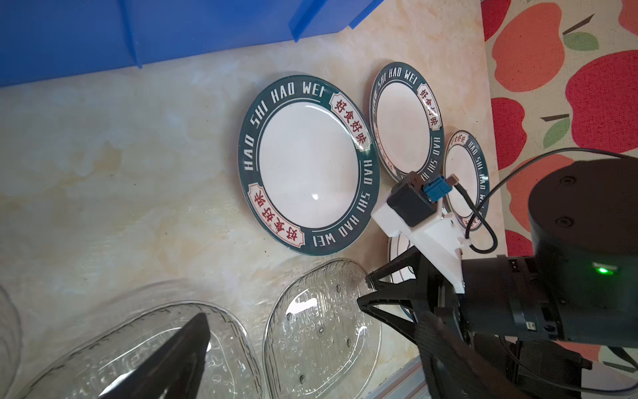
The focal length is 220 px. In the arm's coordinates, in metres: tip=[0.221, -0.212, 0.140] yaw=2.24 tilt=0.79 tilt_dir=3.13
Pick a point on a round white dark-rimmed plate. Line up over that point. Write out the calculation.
Round white dark-rimmed plate: pixel (309, 164)
Spot straight below the gripper: (235, 270)
Offset right in the picture ≈ 0.076 m
Offset up in the picture ≈ 0.102 m
Picture right, in the arm's axes = (cos(yaw), sin(yaw)) = (cos(2.24), sin(2.24)) = (-0.620, 0.784)
Picture up, in the arm's axes = (-sin(yaw), cos(yaw)) = (-0.784, -0.620)
Move = offset right · picture right + offset up · picture up = 0.076 · (-0.620, 0.784) + 0.102 · (-0.784, -0.620) = (-0.127, -0.004) m
New position = tip + move = (0.221, -0.212) + (-0.127, -0.004) = (0.094, -0.216) m
Distance to move = √((-0.127)² + (-0.004)²) = 0.127 m
Already lined up (within 0.02 m)? 0.127 ≥ 0.02, so no
